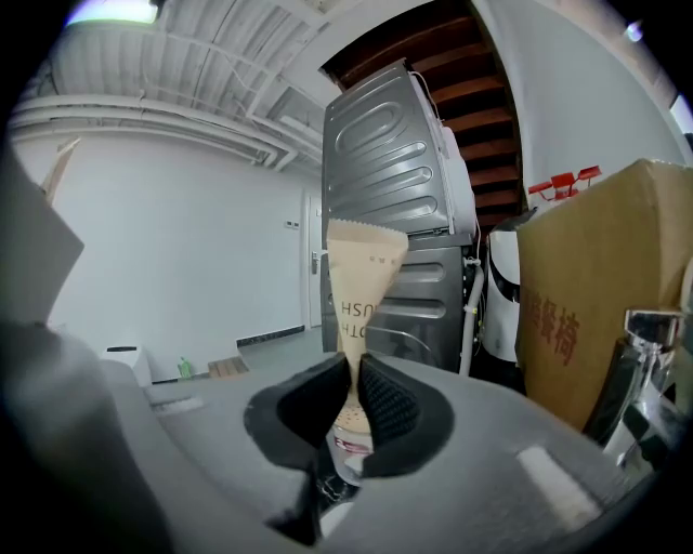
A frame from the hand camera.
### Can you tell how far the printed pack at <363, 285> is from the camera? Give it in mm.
Measured from the camera, the printed pack at <363, 285> is 95 mm away.

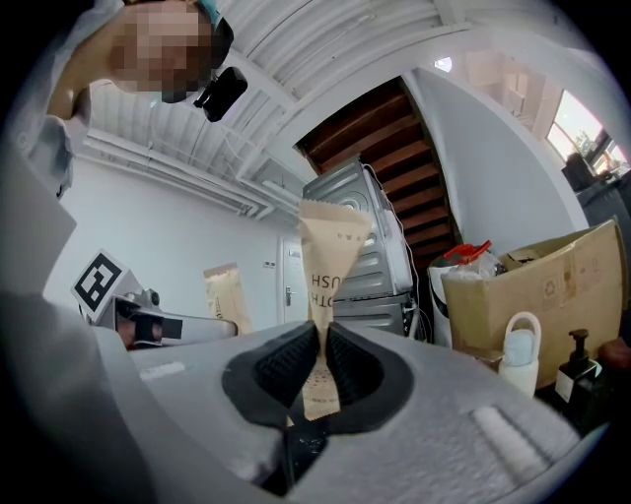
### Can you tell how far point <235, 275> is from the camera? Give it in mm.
Measured from the camera, point <235, 275> is 178 mm away.

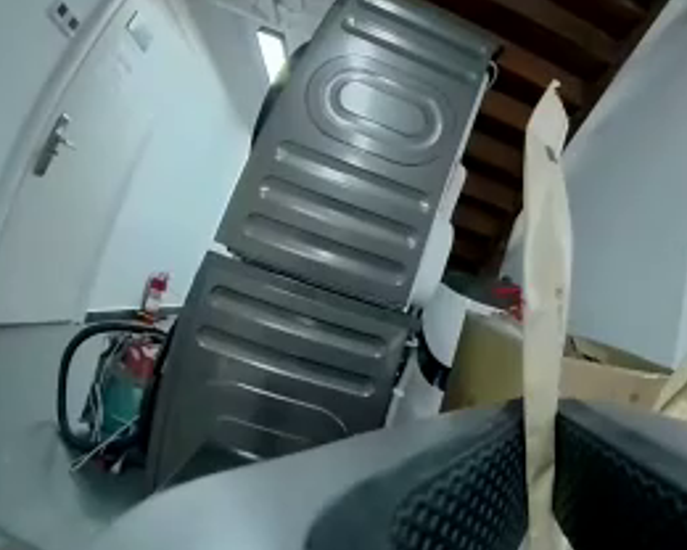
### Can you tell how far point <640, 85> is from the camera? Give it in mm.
Measured from the camera, point <640, 85> is 1393 mm away.

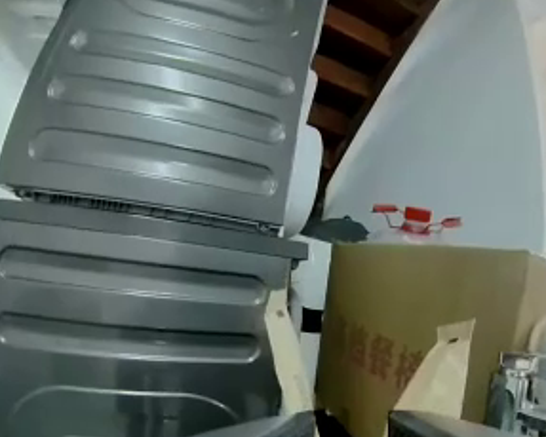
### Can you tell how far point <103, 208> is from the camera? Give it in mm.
Measured from the camera, point <103, 208> is 425 mm away.

